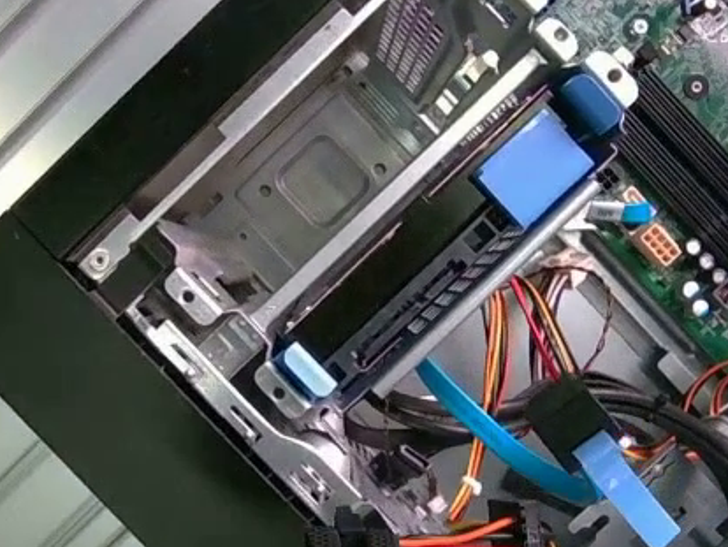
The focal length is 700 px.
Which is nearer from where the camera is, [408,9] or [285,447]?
[285,447]

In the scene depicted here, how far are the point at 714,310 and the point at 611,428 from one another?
23.3 centimetres

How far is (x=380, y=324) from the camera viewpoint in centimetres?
19.5

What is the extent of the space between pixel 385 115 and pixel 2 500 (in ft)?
0.907

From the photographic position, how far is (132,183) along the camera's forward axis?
0.561ft

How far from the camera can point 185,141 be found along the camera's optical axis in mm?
173

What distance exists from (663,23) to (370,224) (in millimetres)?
226

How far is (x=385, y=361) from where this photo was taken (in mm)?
202

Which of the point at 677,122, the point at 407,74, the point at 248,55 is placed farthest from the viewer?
the point at 677,122

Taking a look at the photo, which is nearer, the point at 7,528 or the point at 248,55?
the point at 248,55

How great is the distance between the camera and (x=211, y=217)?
33.9 cm

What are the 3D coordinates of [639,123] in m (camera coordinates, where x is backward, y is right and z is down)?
(-0.332, 0.127, -0.069)

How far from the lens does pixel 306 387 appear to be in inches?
7.26

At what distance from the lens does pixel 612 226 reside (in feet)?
1.111

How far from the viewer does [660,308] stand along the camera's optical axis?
0.347 meters

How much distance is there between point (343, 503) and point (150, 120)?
0.110m

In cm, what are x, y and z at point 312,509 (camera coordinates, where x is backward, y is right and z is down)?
(-18.0, -1.4, 6.2)
